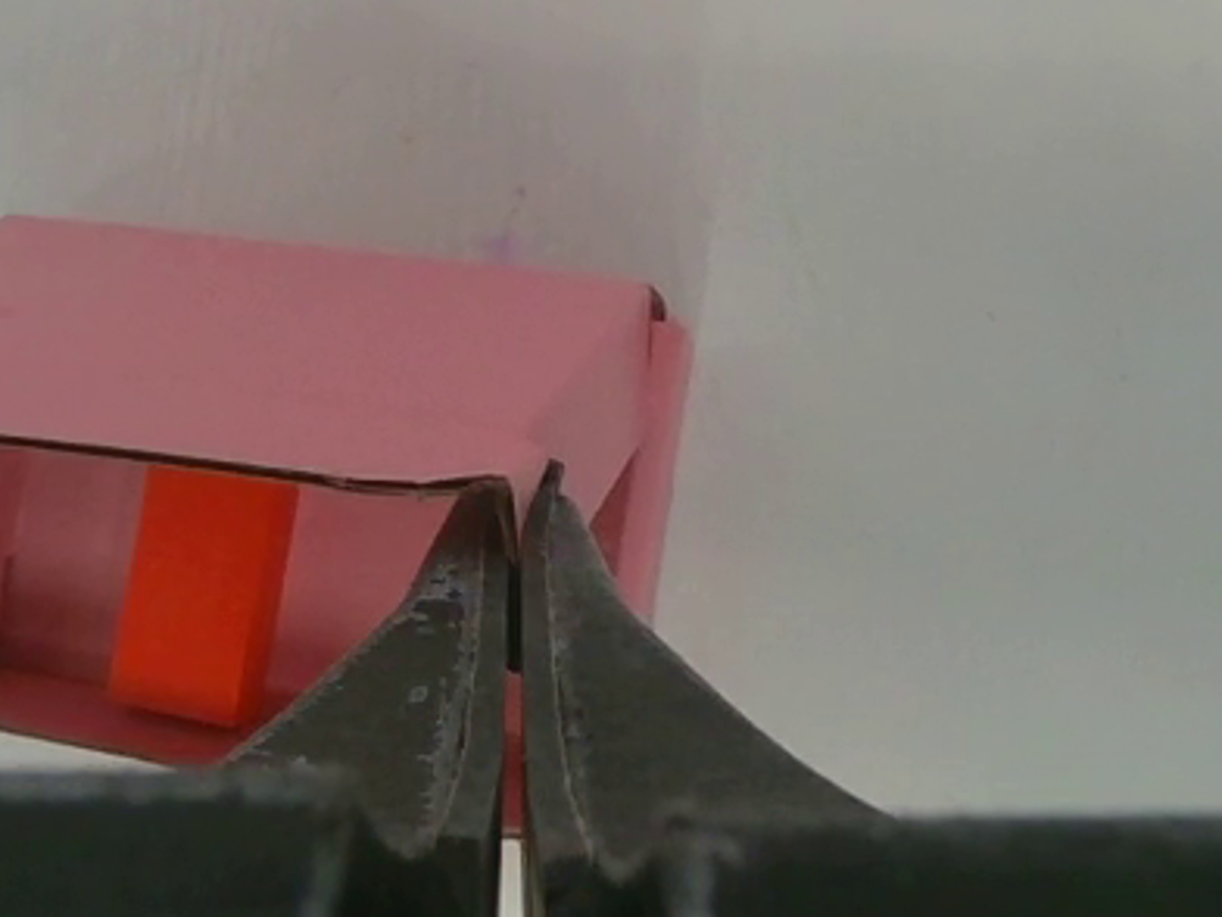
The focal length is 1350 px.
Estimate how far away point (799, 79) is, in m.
0.24
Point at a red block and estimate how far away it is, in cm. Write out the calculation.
Location: (210, 591)
Edge pixels: (129, 583), (279, 610)
Apparent size = sqrt((279 - 129)^2 + (610 - 583)^2) = 152 px
Physical size ≈ 2.9 cm
Depth = focal length * physical size / apparent size = 1350 * 2.9 / 152 = 25.8 cm
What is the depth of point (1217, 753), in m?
0.21
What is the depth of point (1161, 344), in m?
0.22
